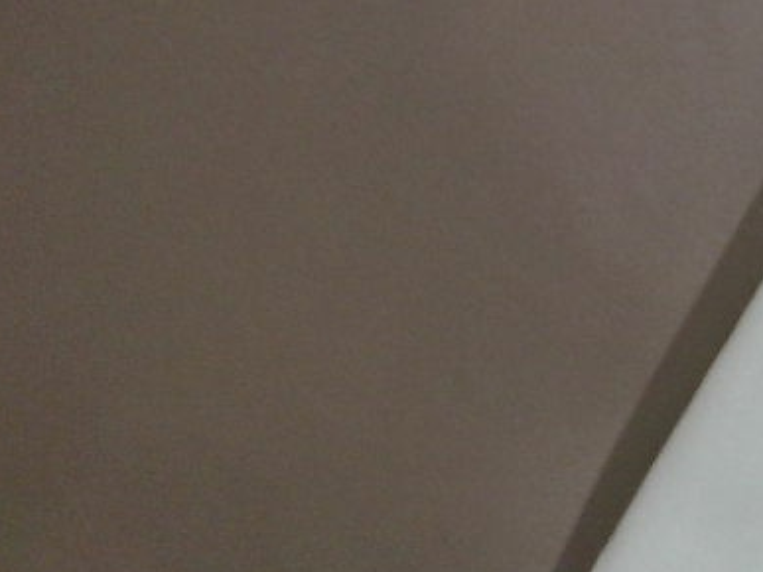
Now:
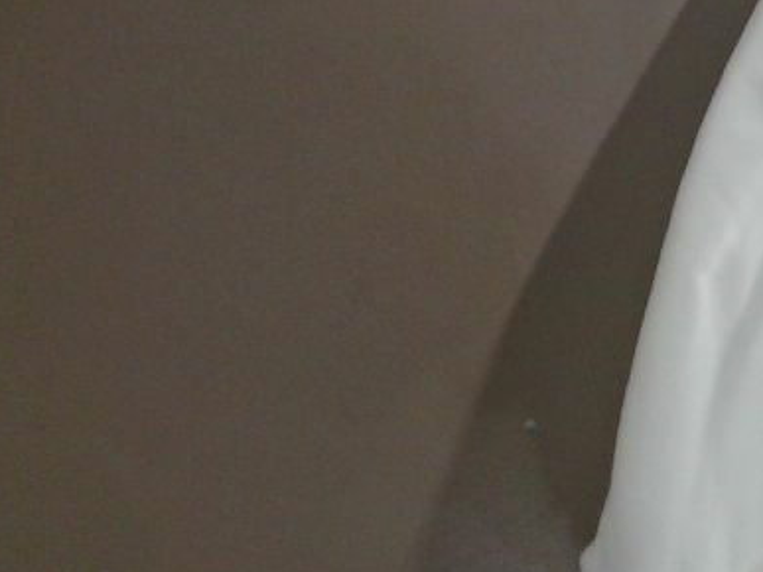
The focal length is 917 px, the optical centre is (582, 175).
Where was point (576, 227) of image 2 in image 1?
[720, 308]
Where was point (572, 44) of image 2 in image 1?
[719, 83]
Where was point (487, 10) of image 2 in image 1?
[617, 41]
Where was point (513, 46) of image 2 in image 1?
[647, 85]
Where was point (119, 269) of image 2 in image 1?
[166, 352]
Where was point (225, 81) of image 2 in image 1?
[300, 124]
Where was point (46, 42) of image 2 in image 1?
[85, 74]
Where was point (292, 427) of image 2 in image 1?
[372, 549]
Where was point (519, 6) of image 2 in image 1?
[655, 37]
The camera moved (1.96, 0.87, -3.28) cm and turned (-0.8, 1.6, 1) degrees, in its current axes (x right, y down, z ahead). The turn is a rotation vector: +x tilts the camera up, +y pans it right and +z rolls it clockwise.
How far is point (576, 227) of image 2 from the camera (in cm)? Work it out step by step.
In image 1: (720, 308)
Lens distortion: small
Corrected for the turn = (720, 308) rotated by (0.8, -1.6, -1) degrees = (696, 292)
Disparity in x = 696 − 576 = 120 px
Pixels from centre = 696 − 582 = 114 px
Depth = (focal length × move right − pixels from centre × move ahead) / disparity = (917 × 1.96 − 114 × (-3.28)) / 120 = (1797.32 − (-373.92)) / 120 = 2171.24 / 120 = 18.1 cm
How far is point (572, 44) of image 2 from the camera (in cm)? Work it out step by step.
In image 1: (719, 83)
Lens distortion: small
Corrected for the turn = (719, 83) rotated by (0.8, -1.6, -1) degrees = (691, 68)
Disparity in x = 691 − 572 = 119 px
Pixels from centre = 691 − 582 = 109 px
Depth = (focal length × move right − pixels from centre × move ahead) / disparity = (917 × 1.96 − 109 × (-3.28)) / 119 = (1797.32 − (-357.52)) / 119 = 2154.84 / 119 = 18.1 cm
